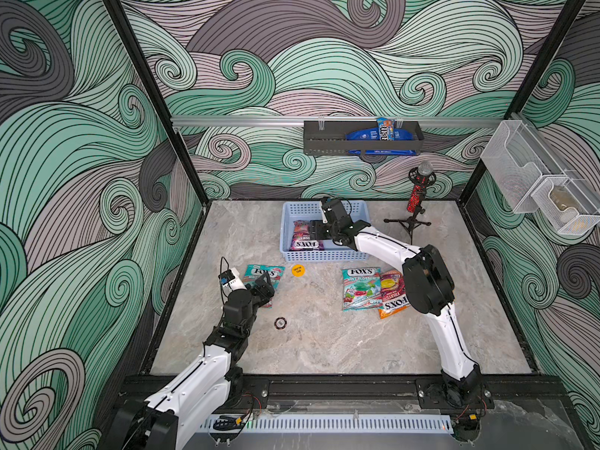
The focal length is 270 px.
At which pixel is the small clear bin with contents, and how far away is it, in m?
(558, 199), 0.689 m
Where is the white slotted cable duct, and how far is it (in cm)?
(210, 424), 70.7 cm
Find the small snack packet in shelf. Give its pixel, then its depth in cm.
(386, 126), 92.7 cm
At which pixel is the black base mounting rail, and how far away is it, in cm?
(534, 397), 74.9 cm
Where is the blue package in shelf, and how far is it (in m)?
(368, 134), 0.949 m
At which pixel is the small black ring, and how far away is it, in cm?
(280, 323), 87.8 cm
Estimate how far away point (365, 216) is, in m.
1.068
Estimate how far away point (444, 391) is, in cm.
72.9
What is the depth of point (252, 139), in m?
1.049
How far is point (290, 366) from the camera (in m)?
0.798
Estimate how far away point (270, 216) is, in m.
1.187
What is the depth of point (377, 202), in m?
1.232
